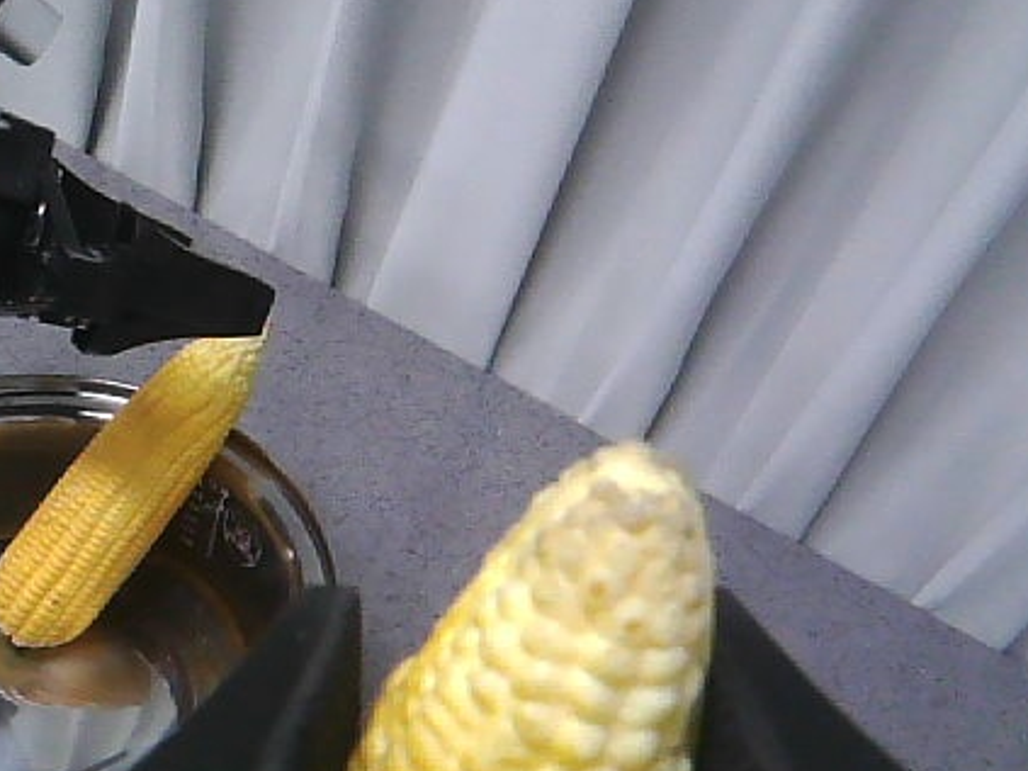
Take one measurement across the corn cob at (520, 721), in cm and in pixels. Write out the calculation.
Actual span ≈ 2.7 cm
Edges: (373, 714), (691, 731)
Apparent span = sqrt((691 - 373)^2 + (731 - 714)^2) = 318 px
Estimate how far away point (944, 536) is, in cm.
80.7
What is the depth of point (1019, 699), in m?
0.796
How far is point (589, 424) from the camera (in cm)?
85.5
